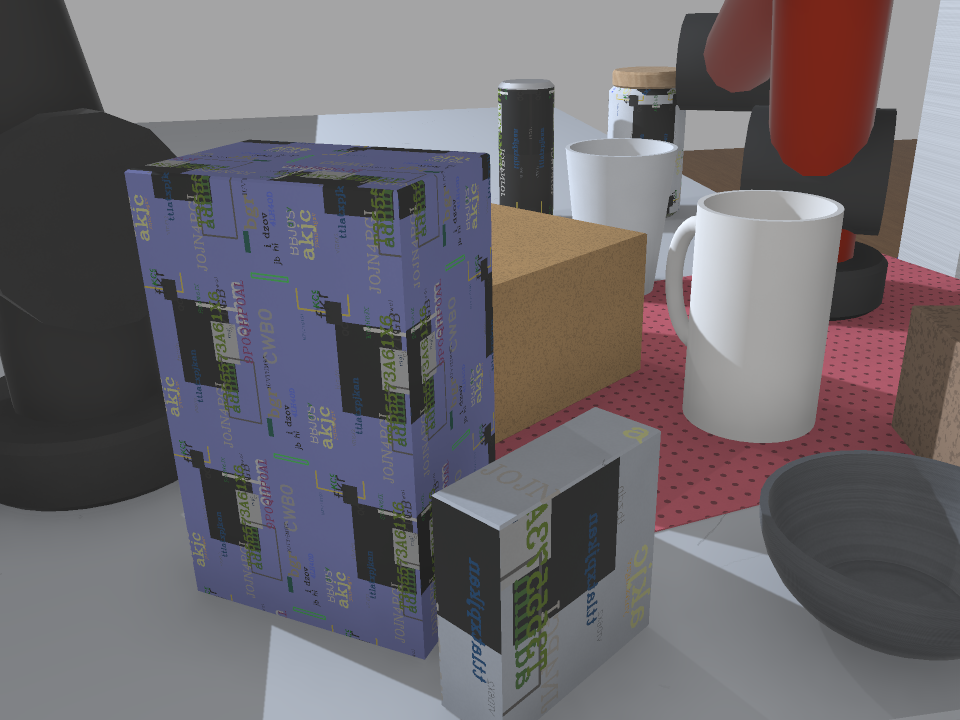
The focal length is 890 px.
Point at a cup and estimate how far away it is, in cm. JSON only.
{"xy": [623, 187], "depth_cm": 62.2}
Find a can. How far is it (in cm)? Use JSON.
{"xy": [526, 144], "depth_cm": 83.5}
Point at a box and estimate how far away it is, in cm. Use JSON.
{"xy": [544, 565], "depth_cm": 26.5}
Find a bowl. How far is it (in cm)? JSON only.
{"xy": [873, 544], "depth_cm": 35.7}
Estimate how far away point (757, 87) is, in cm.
76.7
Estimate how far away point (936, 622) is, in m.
0.273
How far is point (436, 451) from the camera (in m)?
0.297
